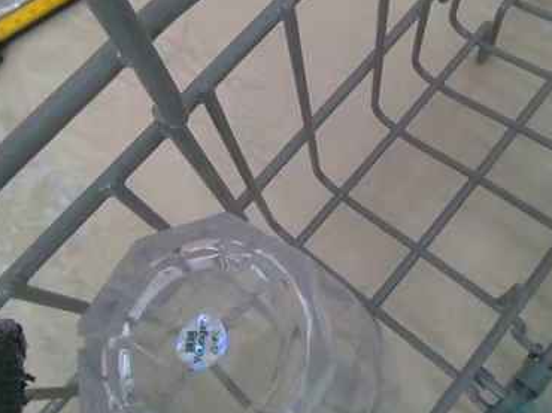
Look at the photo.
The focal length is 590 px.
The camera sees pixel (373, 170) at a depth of 0.291 m.
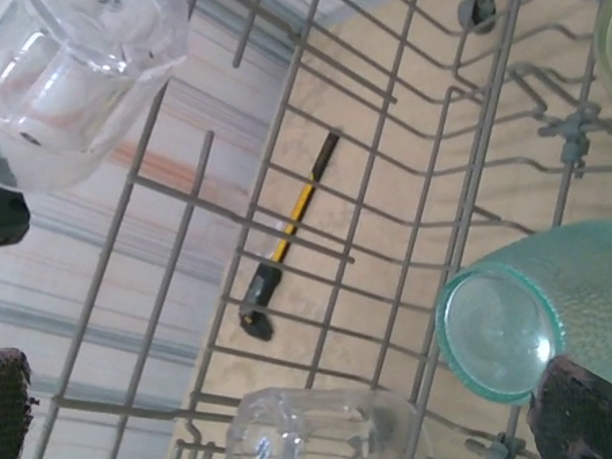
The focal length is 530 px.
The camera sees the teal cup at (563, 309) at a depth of 0.194 m.
